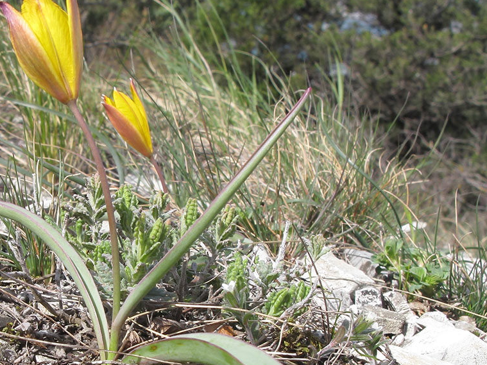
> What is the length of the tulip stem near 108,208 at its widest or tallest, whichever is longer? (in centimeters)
8.5
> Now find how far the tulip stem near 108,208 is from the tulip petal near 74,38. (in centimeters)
5.5
